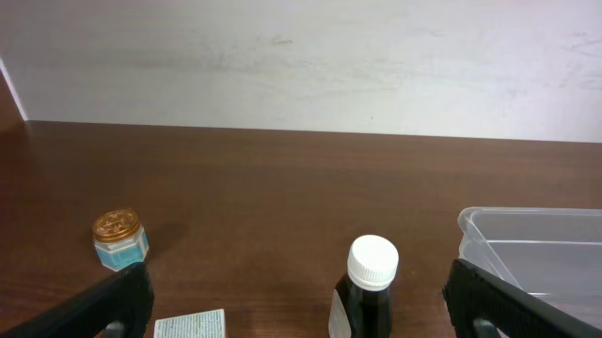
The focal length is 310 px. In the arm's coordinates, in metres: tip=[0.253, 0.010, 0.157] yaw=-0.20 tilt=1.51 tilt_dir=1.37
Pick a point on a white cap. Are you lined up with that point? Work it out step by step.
White cap: pixel (372, 259)
Spot straight below the gripper: below the image
Gap right in the image ~ 0.047 m
Gap up in the image ~ 0.067 m
Image right, in the arm's axes = (cos(yaw), sin(yaw)) = (cos(-0.20), sin(-0.20)) = (0.980, -0.199)
Image up, in the arm's axes = (-sin(yaw), cos(yaw)) = (0.199, 0.980)
Move = gap right * image right + gap up * image up = 0.047 * (0.980, -0.199) + 0.067 * (0.199, 0.980) = (0.059, 0.056) m
Goal = tip + move = (0.253, 0.010) + (0.059, 0.056) = (0.312, 0.066) m
Length of the move = sqrt(0.059**2 + 0.056**2) = 0.081 m
Lined up (within 0.02 m)? 0.081 >= 0.02, so no
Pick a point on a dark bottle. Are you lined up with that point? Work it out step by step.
Dark bottle: pixel (360, 309)
Spot straight below the gripper: below the image
Gap right in the image ~ 0.042 m
Gap up in the image ~ 0.058 m
Image right, in the arm's axes = (cos(yaw), sin(yaw)) = (cos(-0.20), sin(-0.20)) = (0.980, -0.199)
Image up, in the arm's axes = (-sin(yaw), cos(yaw)) = (0.199, 0.980)
Move = gap right * image right + gap up * image up = 0.042 * (0.980, -0.199) + 0.058 * (0.199, 0.980) = (0.053, 0.048) m
Goal = tip + move = (0.253, 0.010) + (0.053, 0.048) = (0.306, 0.058) m
Length of the move = sqrt(0.053**2 + 0.048**2) = 0.072 m
Lined up (within 0.02 m)? 0.072 >= 0.02, so no
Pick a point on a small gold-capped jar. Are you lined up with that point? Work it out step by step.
Small gold-capped jar: pixel (119, 236)
Spot straight below the gripper: below the image
Gap right in the image ~ -0.162 m
Gap up in the image ~ 0.146 m
Image right, in the arm's axes = (cos(yaw), sin(yaw)) = (cos(-0.20), sin(-0.20)) = (0.980, -0.199)
Image up, in the arm's axes = (-sin(yaw), cos(yaw)) = (0.199, 0.980)
Move = gap right * image right + gap up * image up = -0.162 * (0.980, -0.199) + 0.146 * (0.199, 0.980) = (-0.130, 0.175) m
Goal = tip + move = (0.253, 0.010) + (-0.130, 0.175) = (0.123, 0.185) m
Length of the move = sqrt((-0.130)**2 + 0.175**2) = 0.218 m
Lined up (within 0.02 m)? 0.218 >= 0.02, so no
